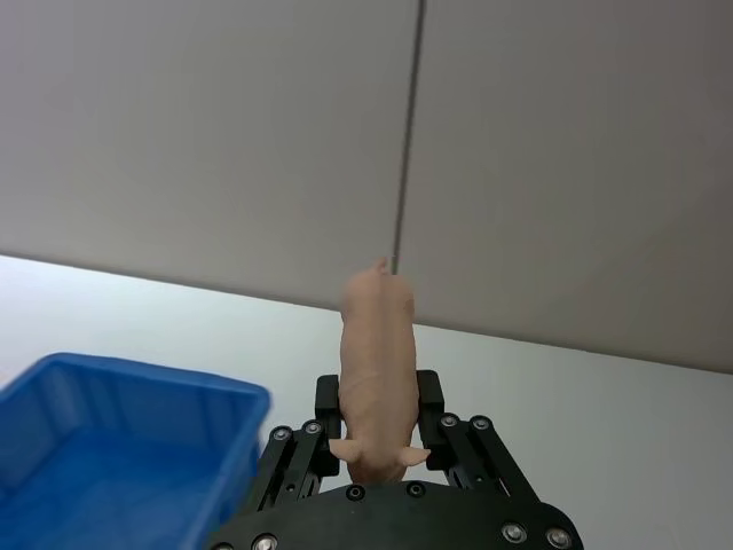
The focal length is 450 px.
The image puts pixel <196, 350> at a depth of 46.6 cm.
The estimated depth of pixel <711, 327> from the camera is 46.4 cm.
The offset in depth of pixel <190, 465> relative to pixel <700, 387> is -10.9 cm.
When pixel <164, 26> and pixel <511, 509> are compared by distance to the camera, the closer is pixel <511, 509>.
